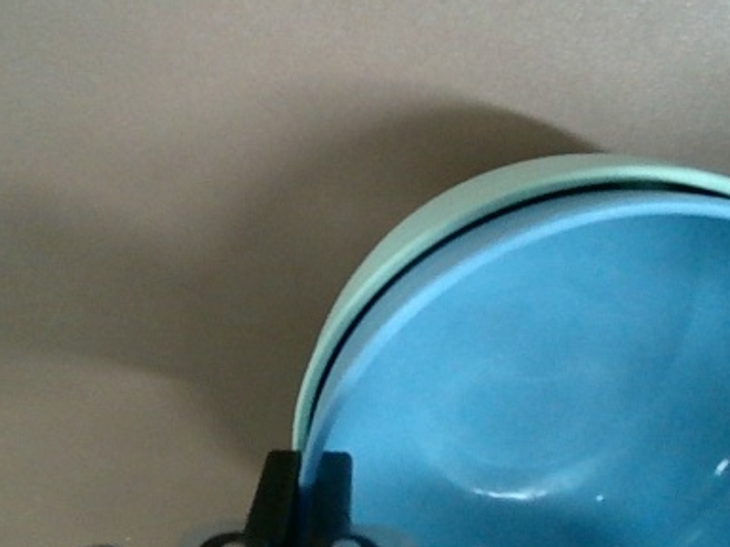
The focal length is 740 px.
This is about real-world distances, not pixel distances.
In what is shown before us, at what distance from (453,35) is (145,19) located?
75 mm

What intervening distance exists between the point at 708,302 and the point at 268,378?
4.79 inches

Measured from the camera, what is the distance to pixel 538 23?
0.18 metres

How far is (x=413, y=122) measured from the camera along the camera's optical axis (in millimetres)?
190

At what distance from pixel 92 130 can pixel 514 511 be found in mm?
152

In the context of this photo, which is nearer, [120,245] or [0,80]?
[0,80]

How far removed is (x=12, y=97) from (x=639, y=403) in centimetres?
18.1

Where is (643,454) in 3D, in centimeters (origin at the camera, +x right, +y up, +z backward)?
(7.5, -4.9, -20.1)

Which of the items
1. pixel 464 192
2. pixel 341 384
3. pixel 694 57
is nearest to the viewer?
pixel 341 384

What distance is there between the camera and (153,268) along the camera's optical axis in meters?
0.20

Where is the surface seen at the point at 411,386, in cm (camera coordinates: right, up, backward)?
(1.2, -2.9, -19.3)

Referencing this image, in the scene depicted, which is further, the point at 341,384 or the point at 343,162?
the point at 343,162

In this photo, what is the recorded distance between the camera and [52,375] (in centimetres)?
21.6

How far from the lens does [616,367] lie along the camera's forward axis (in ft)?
0.65

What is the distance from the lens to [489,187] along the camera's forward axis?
15.6cm

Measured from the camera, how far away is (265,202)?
7.74 inches

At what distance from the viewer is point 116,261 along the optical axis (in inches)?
7.92

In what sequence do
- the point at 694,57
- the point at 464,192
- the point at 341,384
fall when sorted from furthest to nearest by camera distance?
the point at 694,57 > the point at 464,192 > the point at 341,384

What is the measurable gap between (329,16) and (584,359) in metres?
0.11

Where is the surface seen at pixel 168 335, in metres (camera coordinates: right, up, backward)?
(-0.057, -0.018, -0.212)

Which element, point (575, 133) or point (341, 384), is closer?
point (341, 384)

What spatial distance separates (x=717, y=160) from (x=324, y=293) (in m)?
0.11

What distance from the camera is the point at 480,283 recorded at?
0.602 ft
